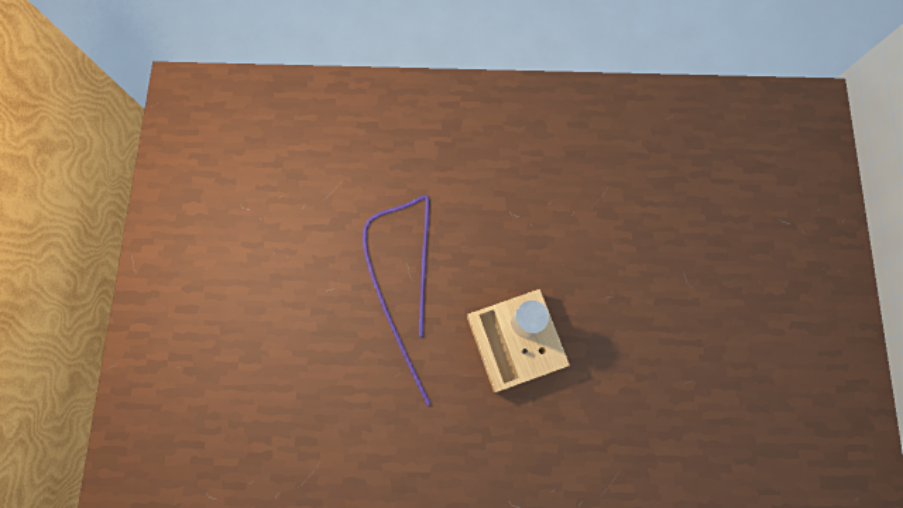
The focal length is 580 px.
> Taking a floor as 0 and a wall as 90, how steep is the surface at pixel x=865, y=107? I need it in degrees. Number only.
90
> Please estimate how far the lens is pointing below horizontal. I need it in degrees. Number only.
76
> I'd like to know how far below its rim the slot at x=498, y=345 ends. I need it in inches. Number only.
1
